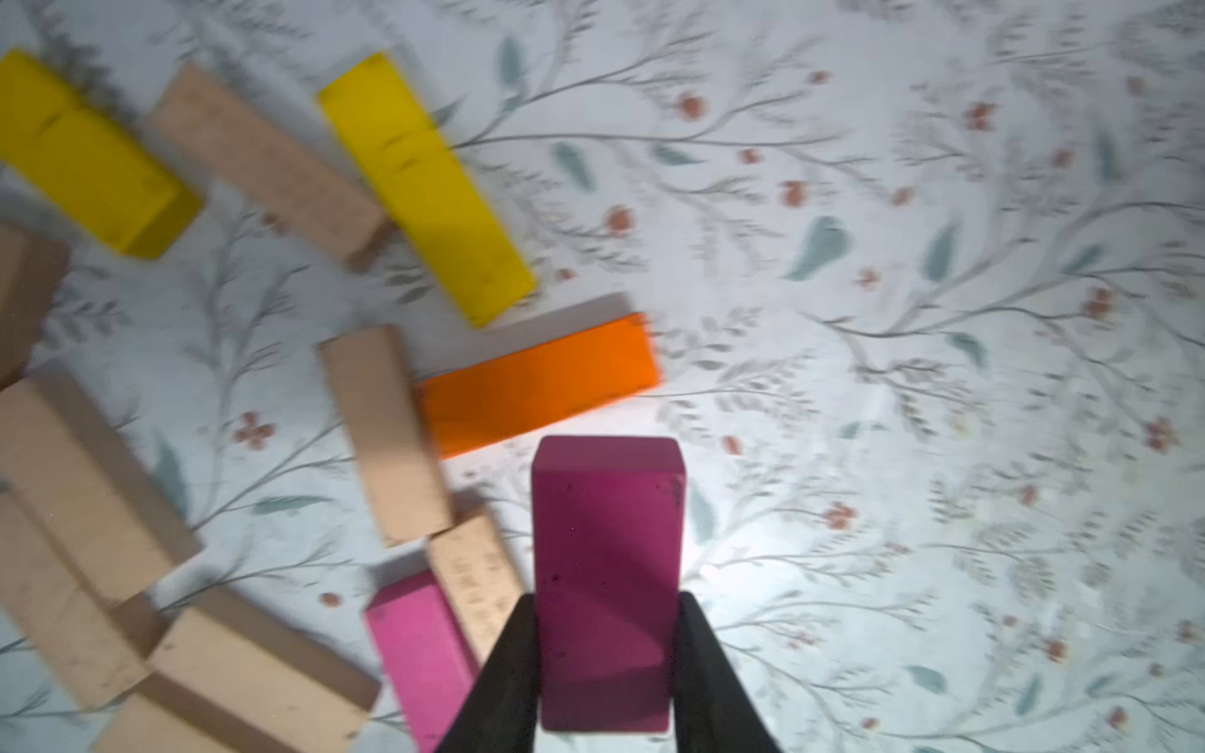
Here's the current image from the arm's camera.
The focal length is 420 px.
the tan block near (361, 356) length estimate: 2.9in.
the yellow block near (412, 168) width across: 1.1in.
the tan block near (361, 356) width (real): 0.9in.
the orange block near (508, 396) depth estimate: 6.2in.
